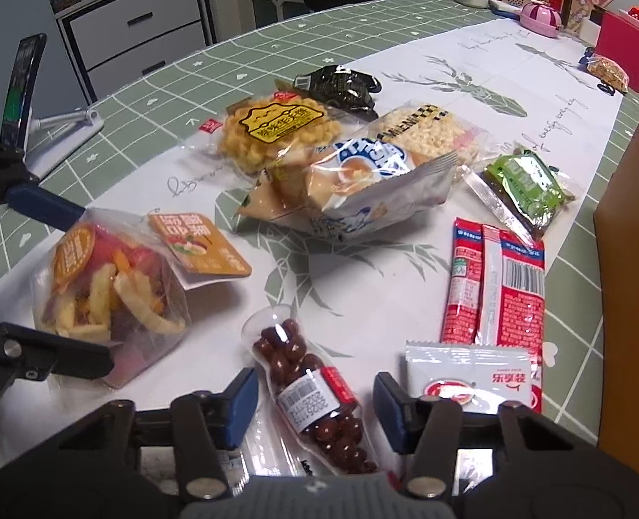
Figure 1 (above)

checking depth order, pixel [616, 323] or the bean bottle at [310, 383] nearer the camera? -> The bean bottle at [310, 383]
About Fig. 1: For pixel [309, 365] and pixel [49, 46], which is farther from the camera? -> Pixel [49, 46]
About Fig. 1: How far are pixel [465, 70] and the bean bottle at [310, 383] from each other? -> About 426 mm
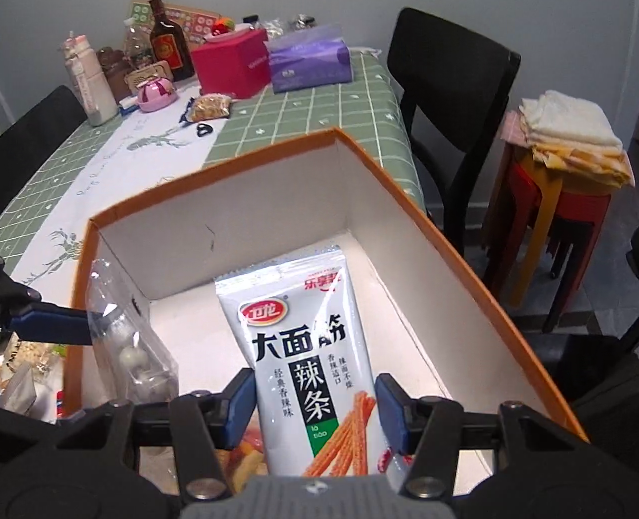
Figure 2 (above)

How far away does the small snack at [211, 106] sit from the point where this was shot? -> About 616 mm
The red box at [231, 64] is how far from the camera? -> About 628 mm
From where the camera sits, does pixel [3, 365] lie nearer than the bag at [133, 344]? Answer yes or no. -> No
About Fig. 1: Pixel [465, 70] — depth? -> About 400 mm
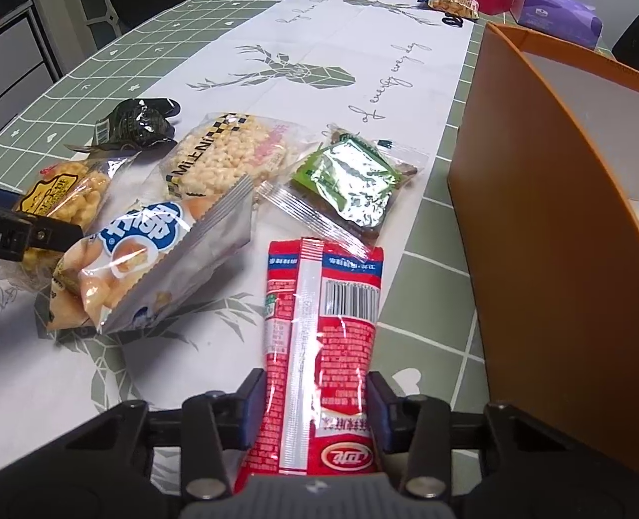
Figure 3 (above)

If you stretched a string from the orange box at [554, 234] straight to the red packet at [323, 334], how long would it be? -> About 97 mm
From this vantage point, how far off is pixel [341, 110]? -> About 295 mm
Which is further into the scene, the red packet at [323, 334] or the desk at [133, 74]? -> The desk
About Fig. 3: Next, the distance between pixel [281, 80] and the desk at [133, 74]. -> About 198 mm
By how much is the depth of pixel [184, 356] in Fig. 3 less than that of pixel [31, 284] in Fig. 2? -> 227 mm
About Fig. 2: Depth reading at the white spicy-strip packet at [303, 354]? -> About 146 mm
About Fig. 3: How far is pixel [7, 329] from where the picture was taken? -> About 186 mm
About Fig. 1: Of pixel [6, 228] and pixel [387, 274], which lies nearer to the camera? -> Pixel [387, 274]
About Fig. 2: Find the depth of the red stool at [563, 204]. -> About 731 mm
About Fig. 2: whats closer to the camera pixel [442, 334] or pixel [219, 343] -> Pixel [442, 334]
